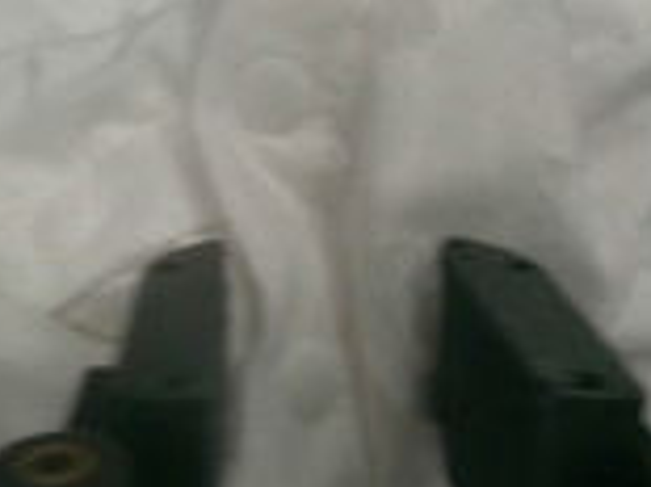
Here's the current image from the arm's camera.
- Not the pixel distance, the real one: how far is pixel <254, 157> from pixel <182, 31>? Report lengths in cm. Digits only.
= 2.6
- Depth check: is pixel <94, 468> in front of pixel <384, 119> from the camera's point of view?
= Yes.
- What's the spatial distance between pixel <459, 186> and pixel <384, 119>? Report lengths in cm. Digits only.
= 1.3
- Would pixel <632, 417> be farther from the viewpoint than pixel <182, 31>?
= No.
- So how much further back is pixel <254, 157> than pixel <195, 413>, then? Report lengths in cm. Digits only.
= 4.6
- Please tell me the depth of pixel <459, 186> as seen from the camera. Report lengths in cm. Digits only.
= 11.3
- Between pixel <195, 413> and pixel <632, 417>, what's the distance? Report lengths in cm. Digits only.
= 3.6
